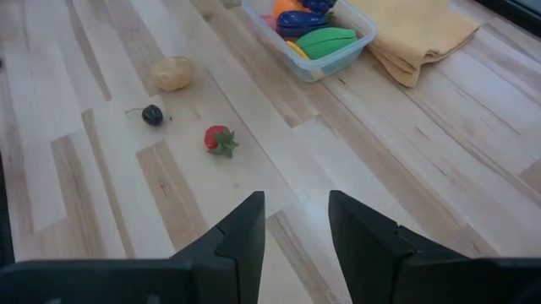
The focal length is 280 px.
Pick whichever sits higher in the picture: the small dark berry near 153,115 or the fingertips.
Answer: the small dark berry near 153,115
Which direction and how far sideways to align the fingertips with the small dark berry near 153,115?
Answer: left 15.6 cm
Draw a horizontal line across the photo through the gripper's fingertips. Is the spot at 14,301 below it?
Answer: yes
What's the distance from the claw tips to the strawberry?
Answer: 21.2 cm
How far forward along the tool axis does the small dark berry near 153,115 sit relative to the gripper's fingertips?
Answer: 23.5 cm
